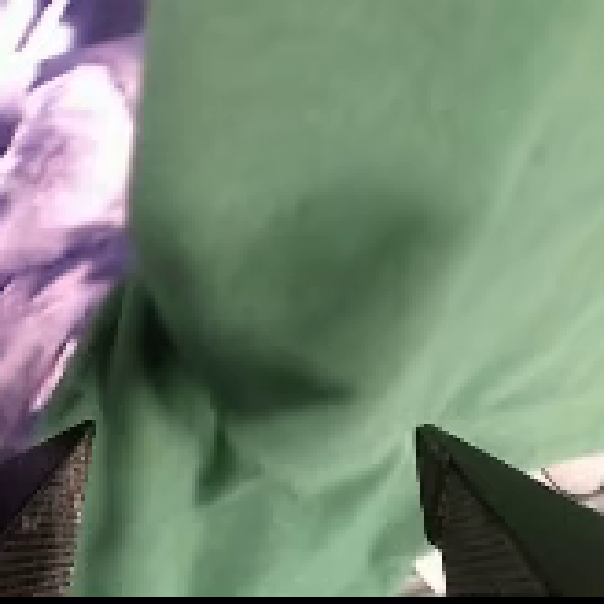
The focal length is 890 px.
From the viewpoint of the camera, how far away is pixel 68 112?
16.0 cm

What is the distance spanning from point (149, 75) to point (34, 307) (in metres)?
0.053

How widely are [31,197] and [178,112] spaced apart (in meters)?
0.033

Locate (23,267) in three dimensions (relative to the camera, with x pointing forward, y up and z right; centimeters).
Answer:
(17.2, 0.7, -5.5)

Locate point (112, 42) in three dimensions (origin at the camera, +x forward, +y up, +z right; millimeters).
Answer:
(157, 47, -34)

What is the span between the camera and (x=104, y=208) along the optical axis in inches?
6.93

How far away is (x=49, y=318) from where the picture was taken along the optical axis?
0.183 metres

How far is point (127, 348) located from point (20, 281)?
32 mm

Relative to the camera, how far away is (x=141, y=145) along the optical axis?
172 millimetres

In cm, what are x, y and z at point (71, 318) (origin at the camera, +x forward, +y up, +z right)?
(18.7, -0.4, -4.9)

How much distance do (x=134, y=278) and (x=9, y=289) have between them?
27 mm

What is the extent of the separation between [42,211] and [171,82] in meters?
0.035

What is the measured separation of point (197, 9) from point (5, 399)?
0.300 feet

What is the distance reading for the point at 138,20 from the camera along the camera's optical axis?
0.157m

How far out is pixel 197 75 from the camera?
16.9cm

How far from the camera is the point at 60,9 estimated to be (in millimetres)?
148

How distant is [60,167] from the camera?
0.541 ft

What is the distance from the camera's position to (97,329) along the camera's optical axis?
192mm
